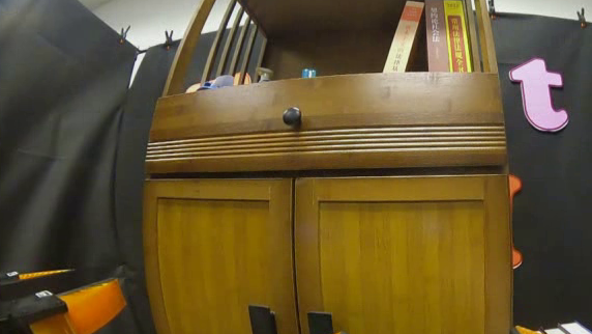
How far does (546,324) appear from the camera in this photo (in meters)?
0.63

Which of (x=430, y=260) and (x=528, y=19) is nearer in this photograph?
(x=430, y=260)

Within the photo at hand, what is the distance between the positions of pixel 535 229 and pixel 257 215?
0.75 meters

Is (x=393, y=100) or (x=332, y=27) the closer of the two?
(x=393, y=100)

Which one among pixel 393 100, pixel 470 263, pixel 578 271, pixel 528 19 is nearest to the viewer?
pixel 470 263

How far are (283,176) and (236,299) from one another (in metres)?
0.22

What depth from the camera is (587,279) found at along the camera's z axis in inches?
23.93

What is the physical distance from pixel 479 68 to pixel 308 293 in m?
0.52

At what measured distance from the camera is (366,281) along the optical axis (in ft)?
1.29

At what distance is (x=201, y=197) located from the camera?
50.0 centimetres

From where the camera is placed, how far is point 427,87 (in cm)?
42.1

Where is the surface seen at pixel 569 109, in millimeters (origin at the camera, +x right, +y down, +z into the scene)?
(819, -222, 745)

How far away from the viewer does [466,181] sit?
0.37 meters

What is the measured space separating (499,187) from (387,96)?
0.21 metres

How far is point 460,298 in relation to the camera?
34.3 centimetres

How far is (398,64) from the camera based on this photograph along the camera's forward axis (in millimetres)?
599

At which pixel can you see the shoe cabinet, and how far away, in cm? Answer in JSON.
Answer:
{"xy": [327, 254], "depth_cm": 41.9}

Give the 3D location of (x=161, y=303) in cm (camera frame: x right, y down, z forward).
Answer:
(-25.5, 24.9, 50.0)
